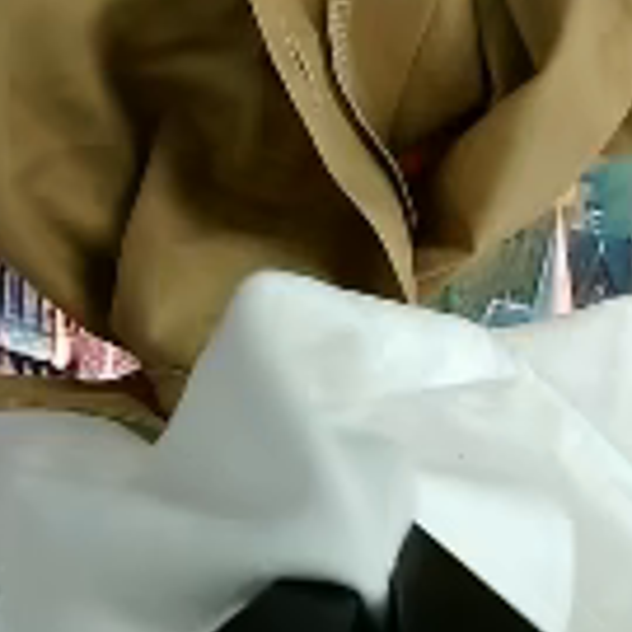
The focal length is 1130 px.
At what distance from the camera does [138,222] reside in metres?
0.310

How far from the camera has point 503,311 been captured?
398mm

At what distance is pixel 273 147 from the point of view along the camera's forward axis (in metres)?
0.331

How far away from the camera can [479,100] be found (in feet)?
0.995

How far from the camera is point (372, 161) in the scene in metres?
0.296

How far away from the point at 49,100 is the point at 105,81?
18mm

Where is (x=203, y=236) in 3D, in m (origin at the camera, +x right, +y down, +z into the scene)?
(-0.030, -0.022, 0.309)

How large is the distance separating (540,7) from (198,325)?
0.386ft

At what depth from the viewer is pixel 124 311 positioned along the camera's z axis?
30.7cm

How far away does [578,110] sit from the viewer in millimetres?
299

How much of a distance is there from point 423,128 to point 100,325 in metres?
0.106

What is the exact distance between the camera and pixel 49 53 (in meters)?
0.316

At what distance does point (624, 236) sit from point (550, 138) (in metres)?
0.138

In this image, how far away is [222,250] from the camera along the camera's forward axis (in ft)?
1.003

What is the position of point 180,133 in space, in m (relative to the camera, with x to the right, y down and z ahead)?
(-0.039, -0.053, 0.331)

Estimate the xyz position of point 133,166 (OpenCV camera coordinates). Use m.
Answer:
(-0.052, -0.043, 0.328)

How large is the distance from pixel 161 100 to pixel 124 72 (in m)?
0.013

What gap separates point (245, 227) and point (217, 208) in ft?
0.034
